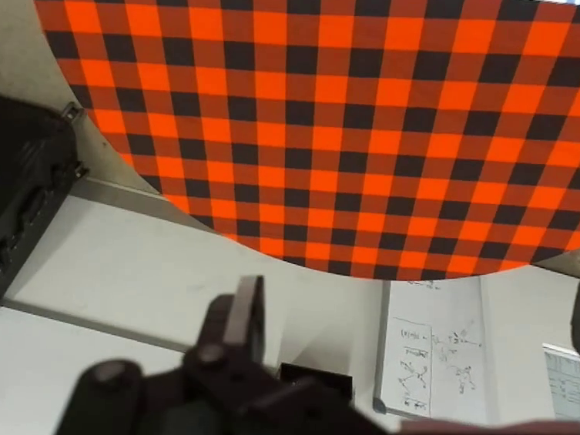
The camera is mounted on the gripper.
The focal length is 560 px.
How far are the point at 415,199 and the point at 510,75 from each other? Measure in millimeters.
235

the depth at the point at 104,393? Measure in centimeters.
10.3

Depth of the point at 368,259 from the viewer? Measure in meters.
0.969

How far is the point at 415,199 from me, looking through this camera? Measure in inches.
33.6

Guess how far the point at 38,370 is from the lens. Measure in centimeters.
154.5

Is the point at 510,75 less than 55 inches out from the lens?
Yes.

